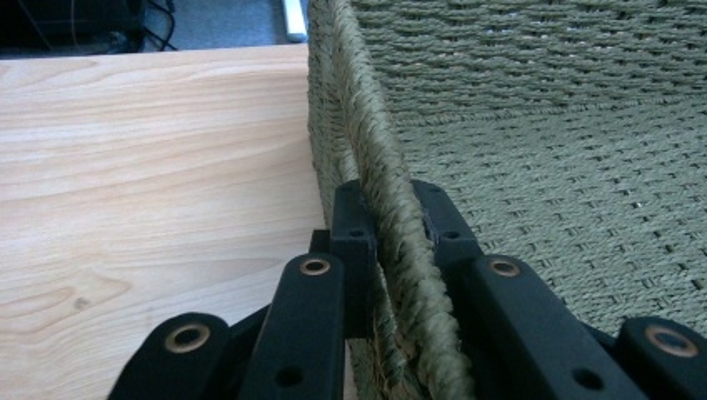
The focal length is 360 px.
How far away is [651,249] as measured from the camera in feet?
0.632

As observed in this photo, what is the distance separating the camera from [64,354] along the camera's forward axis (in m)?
0.154

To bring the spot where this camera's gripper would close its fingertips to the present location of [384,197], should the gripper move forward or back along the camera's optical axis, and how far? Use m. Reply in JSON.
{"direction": "back", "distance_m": 0.028}

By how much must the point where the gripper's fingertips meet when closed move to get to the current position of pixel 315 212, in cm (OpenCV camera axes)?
(-3.1, -0.1, 9.0)

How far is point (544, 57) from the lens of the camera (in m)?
0.227

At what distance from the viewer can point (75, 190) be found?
203 mm

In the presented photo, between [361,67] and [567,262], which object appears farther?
[567,262]

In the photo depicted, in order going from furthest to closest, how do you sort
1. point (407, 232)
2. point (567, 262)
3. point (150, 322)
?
point (567, 262), point (150, 322), point (407, 232)

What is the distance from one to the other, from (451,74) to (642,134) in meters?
0.145

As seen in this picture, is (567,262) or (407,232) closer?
(407,232)

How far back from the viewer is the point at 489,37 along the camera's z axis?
210 millimetres

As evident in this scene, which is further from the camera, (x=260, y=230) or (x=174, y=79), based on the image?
(x=174, y=79)

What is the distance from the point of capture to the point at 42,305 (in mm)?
165

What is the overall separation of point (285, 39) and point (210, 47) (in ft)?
0.912

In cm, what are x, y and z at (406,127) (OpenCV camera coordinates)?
(3.4, -4.7, 23.4)

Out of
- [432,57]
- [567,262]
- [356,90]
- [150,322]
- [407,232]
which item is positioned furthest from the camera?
[432,57]

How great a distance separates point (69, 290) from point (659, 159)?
34.7cm

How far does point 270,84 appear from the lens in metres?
0.268

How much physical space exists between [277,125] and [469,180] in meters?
0.128

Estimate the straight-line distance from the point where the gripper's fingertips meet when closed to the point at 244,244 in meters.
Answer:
0.102

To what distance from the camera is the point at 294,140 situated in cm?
23.4

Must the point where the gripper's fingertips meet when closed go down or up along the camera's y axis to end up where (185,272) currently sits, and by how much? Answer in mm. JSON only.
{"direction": "down", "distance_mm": 28}

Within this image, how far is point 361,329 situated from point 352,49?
83 mm

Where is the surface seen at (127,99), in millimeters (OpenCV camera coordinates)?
(-157, -70, 249)

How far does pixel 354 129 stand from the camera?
0.101 meters

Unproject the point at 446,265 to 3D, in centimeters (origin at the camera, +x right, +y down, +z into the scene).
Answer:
(2.0, 1.4, 7.7)

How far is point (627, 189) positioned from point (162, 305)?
265 millimetres
